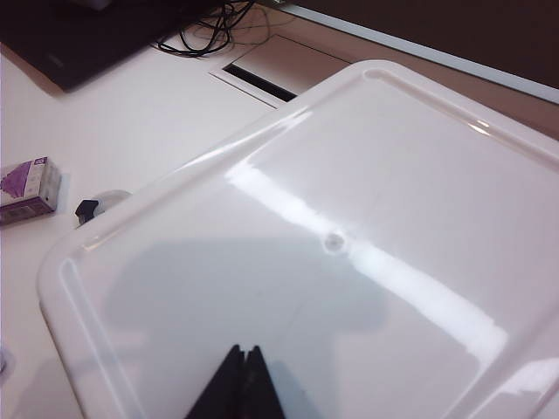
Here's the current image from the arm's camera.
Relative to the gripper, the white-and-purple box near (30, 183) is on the left.
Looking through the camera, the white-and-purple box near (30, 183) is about 36.3cm away.
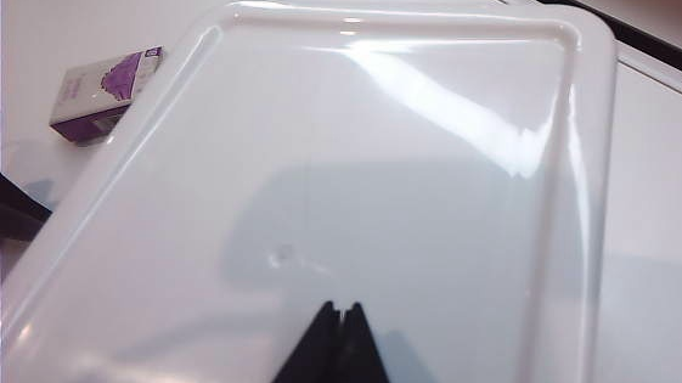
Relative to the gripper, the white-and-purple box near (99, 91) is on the left.
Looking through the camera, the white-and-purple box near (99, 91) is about 38.7cm away.
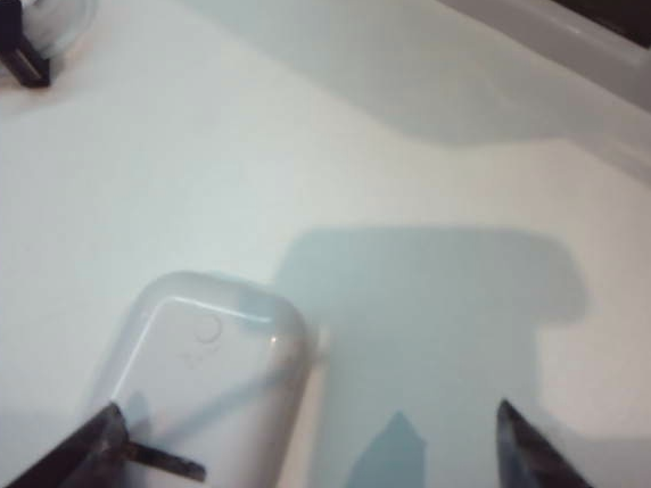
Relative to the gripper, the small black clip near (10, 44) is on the left.
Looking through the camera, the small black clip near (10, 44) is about 14.4cm away.
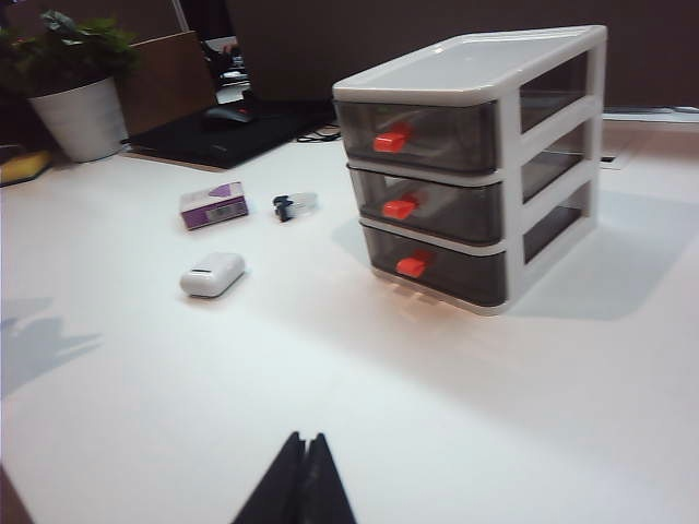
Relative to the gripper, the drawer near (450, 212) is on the right.
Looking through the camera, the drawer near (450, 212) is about 32.8cm away.
